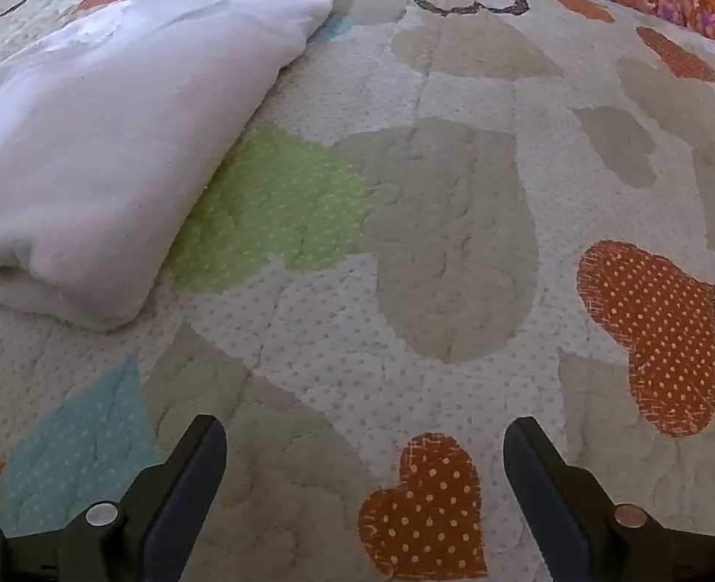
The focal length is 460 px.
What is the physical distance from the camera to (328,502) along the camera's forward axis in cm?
12.6

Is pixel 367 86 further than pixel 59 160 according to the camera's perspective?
Yes

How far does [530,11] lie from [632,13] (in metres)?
0.16

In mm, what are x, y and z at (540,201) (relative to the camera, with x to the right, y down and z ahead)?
(86, -42, 200)

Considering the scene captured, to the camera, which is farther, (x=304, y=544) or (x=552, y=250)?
(x=552, y=250)

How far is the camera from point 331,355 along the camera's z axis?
0.15 metres

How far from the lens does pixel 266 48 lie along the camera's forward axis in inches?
8.58

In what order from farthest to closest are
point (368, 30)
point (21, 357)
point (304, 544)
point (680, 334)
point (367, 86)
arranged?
point (368, 30)
point (367, 86)
point (680, 334)
point (21, 357)
point (304, 544)

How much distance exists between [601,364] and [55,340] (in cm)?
21.4

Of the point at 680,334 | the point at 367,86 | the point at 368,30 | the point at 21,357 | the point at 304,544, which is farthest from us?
the point at 368,30

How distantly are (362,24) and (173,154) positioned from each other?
196 millimetres

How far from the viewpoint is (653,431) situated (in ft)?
0.47

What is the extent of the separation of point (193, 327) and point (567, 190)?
0.18 metres

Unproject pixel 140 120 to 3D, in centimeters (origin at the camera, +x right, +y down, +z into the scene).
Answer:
(-8.7, -6.9, 16.1)

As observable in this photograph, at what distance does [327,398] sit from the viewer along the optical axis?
0.14m

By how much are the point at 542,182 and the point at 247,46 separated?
0.17 metres

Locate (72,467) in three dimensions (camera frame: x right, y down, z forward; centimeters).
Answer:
(-9.7, 5.9, 12.6)

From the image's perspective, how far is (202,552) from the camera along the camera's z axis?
115 mm

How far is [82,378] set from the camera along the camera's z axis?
0.471 feet

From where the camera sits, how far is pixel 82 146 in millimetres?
153

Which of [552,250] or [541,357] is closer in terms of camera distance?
[541,357]

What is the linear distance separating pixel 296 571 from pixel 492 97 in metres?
0.25

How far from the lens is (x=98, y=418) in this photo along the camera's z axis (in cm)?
13.6
